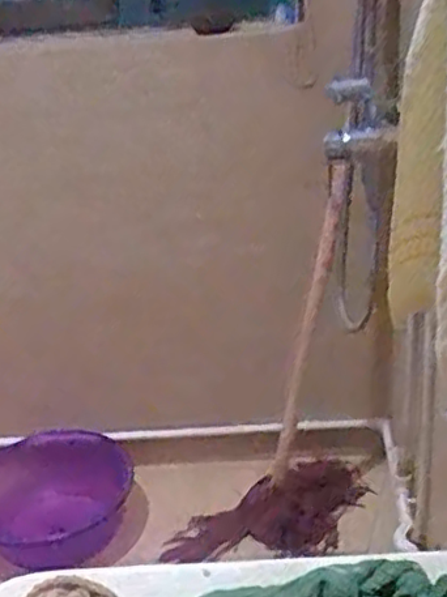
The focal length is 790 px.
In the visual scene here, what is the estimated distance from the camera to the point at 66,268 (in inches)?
73.76

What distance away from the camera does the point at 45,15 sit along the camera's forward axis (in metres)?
1.69

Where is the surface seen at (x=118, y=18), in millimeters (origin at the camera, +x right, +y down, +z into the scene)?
(-213, -564, 1697)

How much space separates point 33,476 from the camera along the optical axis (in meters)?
1.84

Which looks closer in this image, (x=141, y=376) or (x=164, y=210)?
(x=164, y=210)

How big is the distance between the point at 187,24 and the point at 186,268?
1.622 ft

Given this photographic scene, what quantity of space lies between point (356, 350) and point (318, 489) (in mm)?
514

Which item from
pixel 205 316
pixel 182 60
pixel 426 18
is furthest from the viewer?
pixel 205 316

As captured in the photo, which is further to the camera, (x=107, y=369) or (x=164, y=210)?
(x=107, y=369)

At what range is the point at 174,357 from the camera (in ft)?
6.22

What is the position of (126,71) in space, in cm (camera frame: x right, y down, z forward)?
(-19.6, -45.5, 167.2)

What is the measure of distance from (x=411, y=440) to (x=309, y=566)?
3.613ft

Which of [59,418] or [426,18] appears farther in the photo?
[59,418]

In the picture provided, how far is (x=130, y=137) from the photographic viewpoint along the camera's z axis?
1703mm

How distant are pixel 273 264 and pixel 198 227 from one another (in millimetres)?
193

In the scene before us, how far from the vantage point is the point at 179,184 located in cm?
172.1

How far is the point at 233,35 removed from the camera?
155.2 centimetres

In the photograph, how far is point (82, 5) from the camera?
66.45 inches

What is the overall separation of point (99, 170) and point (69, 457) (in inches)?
26.50

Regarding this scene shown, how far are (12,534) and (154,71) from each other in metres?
1.07

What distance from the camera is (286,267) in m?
1.65

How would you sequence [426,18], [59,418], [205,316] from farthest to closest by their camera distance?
[59,418]
[205,316]
[426,18]

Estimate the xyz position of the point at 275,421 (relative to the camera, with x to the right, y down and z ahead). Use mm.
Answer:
(119, 283, 1796)
